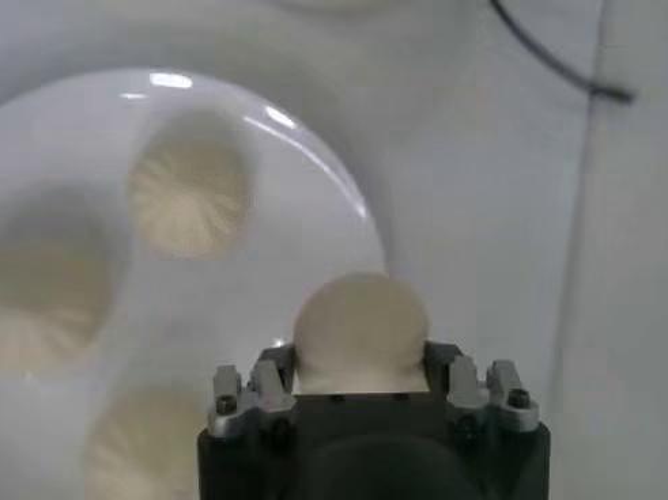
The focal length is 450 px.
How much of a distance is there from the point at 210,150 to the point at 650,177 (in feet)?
1.233

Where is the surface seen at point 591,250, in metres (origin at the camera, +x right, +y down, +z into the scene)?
(0.253, 0.001, 0.432)

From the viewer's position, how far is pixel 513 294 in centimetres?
41.8

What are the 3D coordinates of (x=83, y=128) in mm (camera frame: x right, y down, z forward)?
(-162, -79, 298)

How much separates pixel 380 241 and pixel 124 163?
7.52 inches

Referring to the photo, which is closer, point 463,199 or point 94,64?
point 94,64

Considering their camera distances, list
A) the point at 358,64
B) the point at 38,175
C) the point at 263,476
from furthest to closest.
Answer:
the point at 358,64
the point at 38,175
the point at 263,476

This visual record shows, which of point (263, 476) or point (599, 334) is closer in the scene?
point (263, 476)

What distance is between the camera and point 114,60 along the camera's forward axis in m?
0.321

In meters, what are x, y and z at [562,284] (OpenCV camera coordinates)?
(0.224, 0.034, 0.432)

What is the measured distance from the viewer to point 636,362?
0.356 meters

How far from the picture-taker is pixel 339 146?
1.212 feet

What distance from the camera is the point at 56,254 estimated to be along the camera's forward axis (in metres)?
0.300

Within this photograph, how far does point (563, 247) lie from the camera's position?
1.422 ft

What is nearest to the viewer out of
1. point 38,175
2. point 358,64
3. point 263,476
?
point 263,476

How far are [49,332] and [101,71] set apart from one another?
0.589 ft

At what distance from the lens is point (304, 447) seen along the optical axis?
0.138 m

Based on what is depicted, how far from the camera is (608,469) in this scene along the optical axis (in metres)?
0.358

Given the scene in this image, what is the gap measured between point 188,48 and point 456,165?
0.238m

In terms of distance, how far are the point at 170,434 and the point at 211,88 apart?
0.792 feet

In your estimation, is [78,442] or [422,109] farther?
[422,109]

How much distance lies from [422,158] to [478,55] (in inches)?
4.53

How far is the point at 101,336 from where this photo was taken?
31.3 cm
